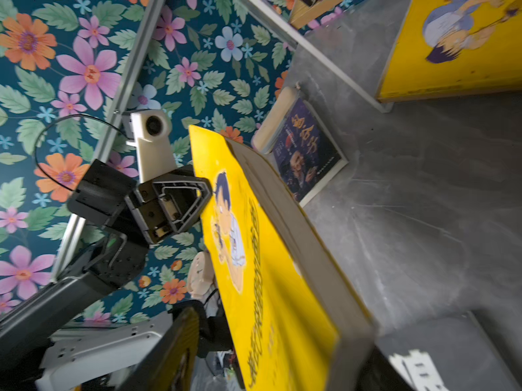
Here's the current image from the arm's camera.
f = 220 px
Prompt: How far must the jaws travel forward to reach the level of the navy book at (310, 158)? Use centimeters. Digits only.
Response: 37.1

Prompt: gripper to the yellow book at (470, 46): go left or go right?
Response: right

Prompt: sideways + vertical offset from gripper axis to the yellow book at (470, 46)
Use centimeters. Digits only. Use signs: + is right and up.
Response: (23.0, 11.1)

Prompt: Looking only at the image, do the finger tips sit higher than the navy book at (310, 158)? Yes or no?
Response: No

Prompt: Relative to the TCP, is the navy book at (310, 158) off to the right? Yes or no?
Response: Yes

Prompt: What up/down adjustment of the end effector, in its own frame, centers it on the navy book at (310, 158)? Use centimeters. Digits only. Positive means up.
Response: -6.2

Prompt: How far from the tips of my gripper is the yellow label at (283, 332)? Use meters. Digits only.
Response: 0.020

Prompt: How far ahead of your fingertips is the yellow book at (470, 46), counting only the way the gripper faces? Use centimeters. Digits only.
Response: 21.8

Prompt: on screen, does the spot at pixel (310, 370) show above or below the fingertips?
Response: Below

